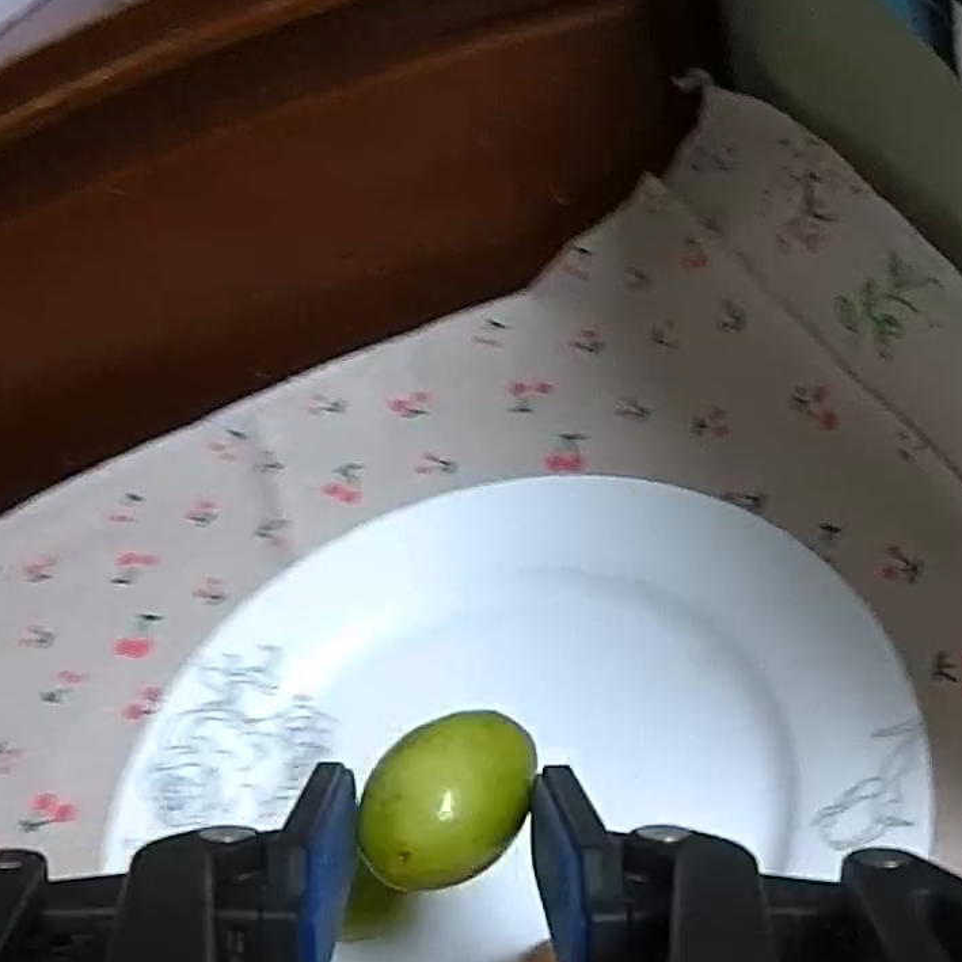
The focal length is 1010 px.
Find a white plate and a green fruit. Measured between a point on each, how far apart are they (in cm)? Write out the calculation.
White plate: pixel (672, 653), depth ≈ 25.8 cm
Green fruit: pixel (447, 793), depth ≈ 14.0 cm
Offset in the image plane ≈ 6.0 cm
Depth offset = 25.8 − 14.0 = 11.8 cm
Straight-line distance = √(offset in the image plane² + depth offset²) = √(6.0² + 11.8²) = 13.2 cm
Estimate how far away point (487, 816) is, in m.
0.14
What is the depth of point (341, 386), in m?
0.38
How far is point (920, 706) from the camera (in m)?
0.23
